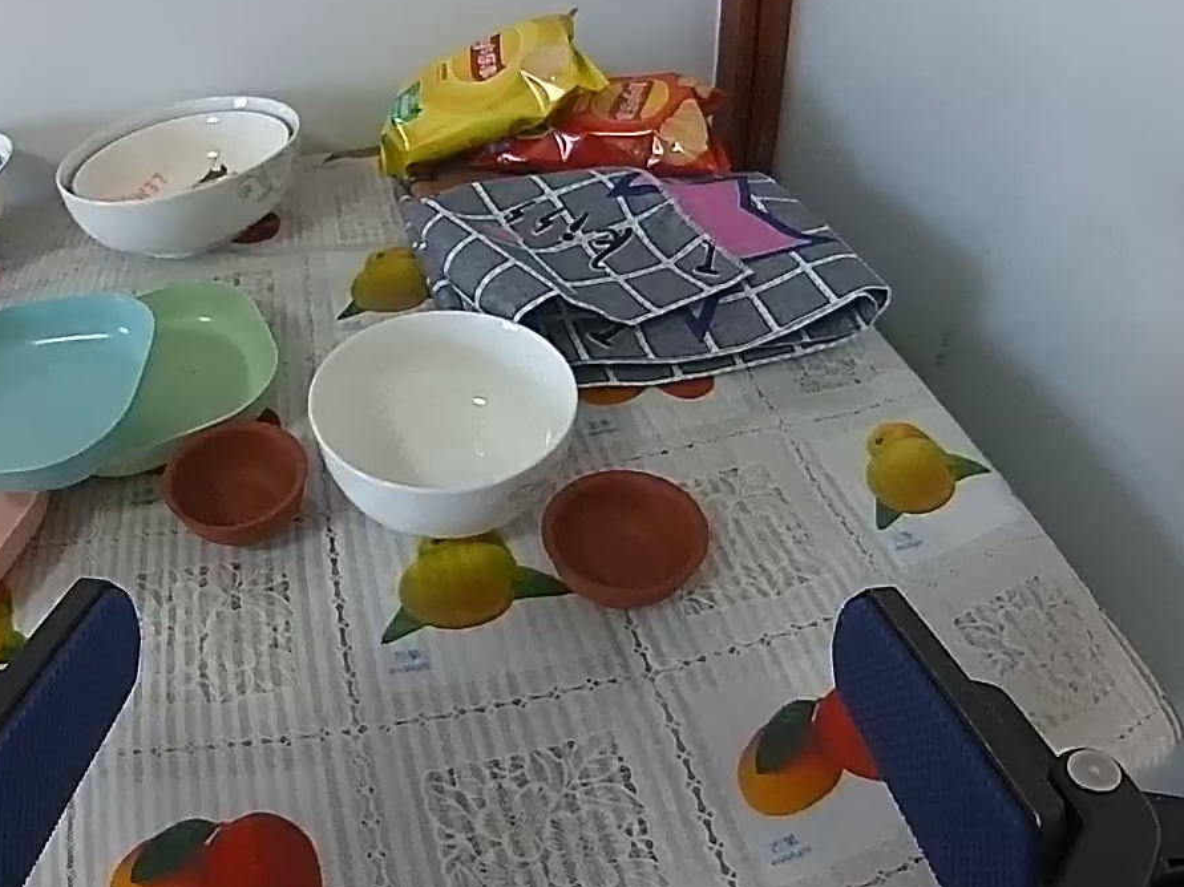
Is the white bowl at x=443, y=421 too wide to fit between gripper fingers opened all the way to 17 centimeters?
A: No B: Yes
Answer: A
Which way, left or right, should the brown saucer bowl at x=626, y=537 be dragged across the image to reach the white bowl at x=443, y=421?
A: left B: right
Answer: A
